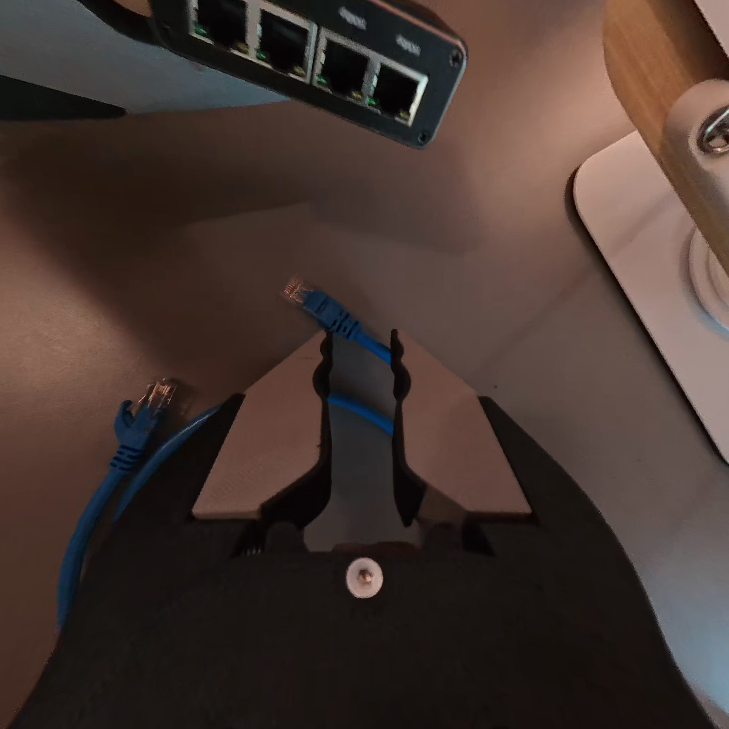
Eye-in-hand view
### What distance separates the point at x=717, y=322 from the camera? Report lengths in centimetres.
~19.8 centimetres

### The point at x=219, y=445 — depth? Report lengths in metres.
~0.078 metres

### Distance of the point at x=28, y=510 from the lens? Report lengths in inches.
~4.9 inches

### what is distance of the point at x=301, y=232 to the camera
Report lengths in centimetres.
~15.7 centimetres

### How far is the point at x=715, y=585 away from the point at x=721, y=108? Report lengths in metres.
~0.254 metres

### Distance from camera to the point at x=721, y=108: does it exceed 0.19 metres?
no

